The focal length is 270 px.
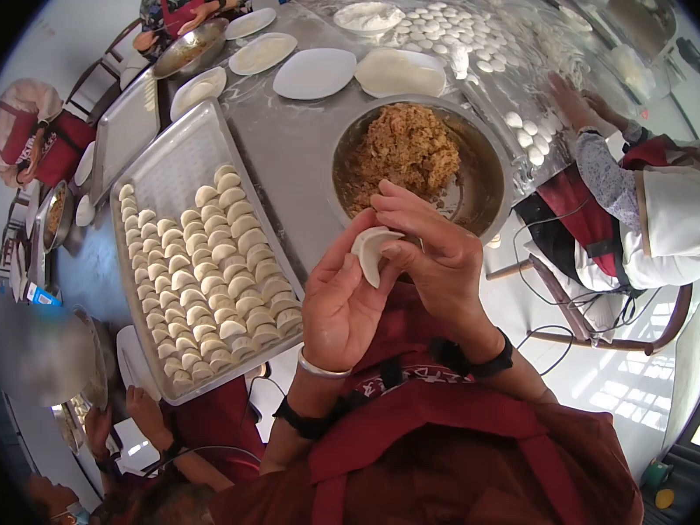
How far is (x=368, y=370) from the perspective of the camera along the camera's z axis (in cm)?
41.1

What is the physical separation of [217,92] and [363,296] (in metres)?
0.627

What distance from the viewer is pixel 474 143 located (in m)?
0.394

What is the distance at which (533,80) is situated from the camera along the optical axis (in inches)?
18.21

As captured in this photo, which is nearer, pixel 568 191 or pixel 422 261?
pixel 422 261

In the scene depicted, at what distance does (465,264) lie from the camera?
20.9cm

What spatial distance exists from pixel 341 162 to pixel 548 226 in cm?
50.0

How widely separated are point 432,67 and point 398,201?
468mm

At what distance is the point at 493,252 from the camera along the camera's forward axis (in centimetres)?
99.8

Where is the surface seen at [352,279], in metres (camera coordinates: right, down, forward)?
(0.002, 0.015, 0.231)

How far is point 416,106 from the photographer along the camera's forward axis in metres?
0.337

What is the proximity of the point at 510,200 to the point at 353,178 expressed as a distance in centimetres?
25.9

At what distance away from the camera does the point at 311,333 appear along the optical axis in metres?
0.231

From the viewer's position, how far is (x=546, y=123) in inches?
17.36

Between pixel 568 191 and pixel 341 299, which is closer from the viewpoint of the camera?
pixel 341 299

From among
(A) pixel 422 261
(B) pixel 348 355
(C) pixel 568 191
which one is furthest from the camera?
(C) pixel 568 191

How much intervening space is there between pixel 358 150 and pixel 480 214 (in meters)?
0.230

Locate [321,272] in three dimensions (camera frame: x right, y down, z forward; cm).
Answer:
(-2.7, 0.9, 25.1)

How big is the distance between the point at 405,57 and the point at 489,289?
908 millimetres

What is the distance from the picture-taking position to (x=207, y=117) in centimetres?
51.3

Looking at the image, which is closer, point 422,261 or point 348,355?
point 422,261

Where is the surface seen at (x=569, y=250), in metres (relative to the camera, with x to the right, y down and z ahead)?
(0.509, -0.029, 0.474)

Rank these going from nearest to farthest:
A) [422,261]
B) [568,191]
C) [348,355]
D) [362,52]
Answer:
[422,261] < [348,355] < [568,191] < [362,52]
